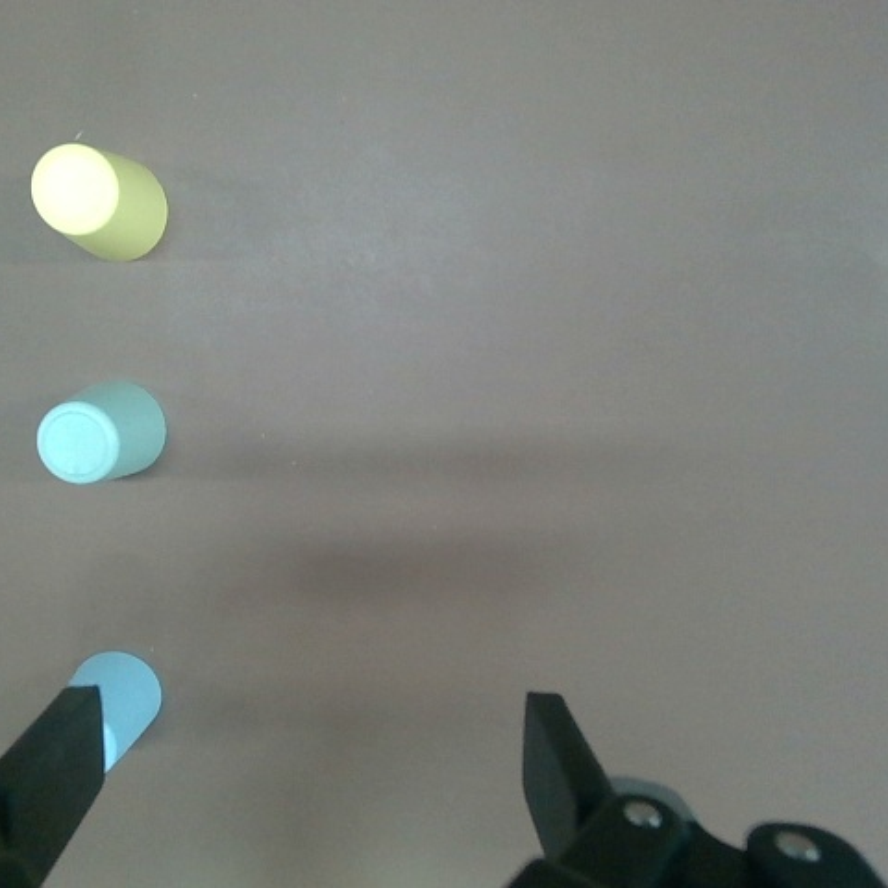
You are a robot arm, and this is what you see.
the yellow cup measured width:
6.5 cm
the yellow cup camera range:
45.4 cm
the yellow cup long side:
9.8 cm
